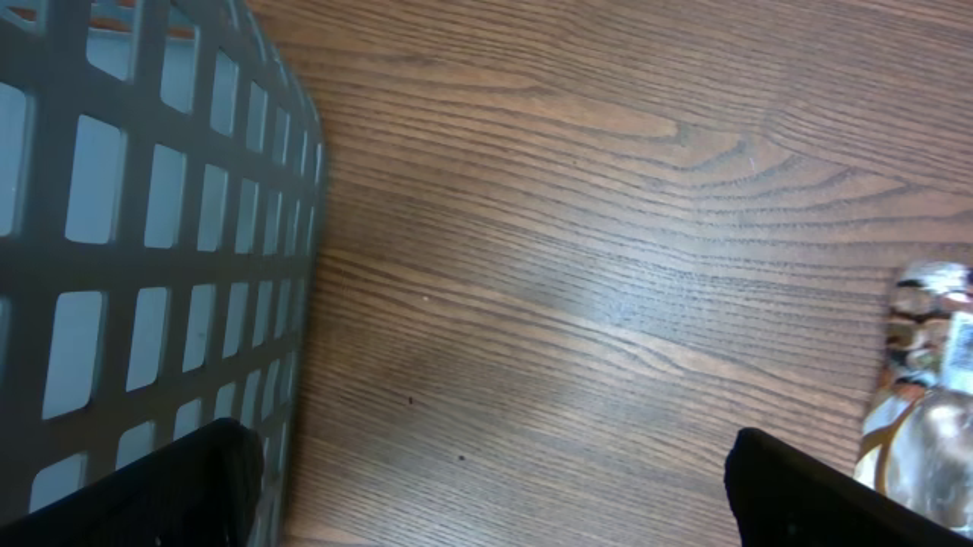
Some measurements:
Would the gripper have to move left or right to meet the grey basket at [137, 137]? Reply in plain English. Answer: The side of the gripper that the grey basket at [137, 137] is on is the left.
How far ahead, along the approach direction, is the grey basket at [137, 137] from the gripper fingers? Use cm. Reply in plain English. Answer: For the fingertips to be even with the grey basket at [137, 137], the arm must advance 5.0 centimetres.
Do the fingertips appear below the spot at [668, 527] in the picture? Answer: No.
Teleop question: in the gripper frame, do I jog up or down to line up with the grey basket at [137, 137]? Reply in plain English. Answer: For pointing at the grey basket at [137, 137], the required vertical shift in the end effector's frame is up.
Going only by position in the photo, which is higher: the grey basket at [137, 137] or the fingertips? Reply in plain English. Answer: The grey basket at [137, 137] is higher in the photo.
